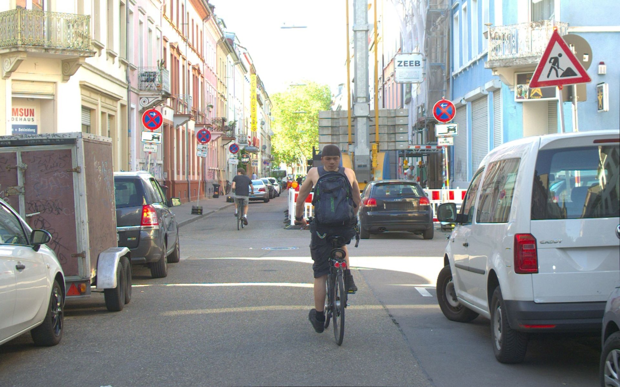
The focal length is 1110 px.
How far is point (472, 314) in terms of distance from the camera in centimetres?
1143

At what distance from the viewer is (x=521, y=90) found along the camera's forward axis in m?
29.8

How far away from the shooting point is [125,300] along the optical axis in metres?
12.3

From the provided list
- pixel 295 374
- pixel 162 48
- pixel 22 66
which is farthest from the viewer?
pixel 162 48

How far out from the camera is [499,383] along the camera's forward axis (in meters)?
8.09

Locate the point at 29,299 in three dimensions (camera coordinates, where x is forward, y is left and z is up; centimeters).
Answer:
(884, 222, -87)

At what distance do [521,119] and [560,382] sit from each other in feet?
72.5

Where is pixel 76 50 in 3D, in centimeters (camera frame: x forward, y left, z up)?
(2859, 599, 359)

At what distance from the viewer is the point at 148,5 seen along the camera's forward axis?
42285mm

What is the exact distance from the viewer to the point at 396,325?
11283mm

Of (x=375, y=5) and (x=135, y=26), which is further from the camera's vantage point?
(x=135, y=26)

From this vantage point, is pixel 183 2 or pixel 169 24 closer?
pixel 169 24

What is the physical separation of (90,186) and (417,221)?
15.1 metres

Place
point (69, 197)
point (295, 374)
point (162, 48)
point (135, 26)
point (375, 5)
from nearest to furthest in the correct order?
point (295, 374) → point (69, 197) → point (375, 5) → point (135, 26) → point (162, 48)

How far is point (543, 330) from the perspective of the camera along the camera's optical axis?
8209mm

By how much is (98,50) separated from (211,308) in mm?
17754

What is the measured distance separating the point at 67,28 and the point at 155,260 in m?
15.3

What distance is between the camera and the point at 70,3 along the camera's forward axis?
2980 centimetres

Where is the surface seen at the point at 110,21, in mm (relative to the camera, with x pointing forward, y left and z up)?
(34695, 6176, 5241)

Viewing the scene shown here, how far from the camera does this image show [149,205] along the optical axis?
1593 cm

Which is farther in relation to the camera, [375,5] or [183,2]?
[183,2]

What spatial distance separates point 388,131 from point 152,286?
24569 millimetres

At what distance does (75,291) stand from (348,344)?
3.30m
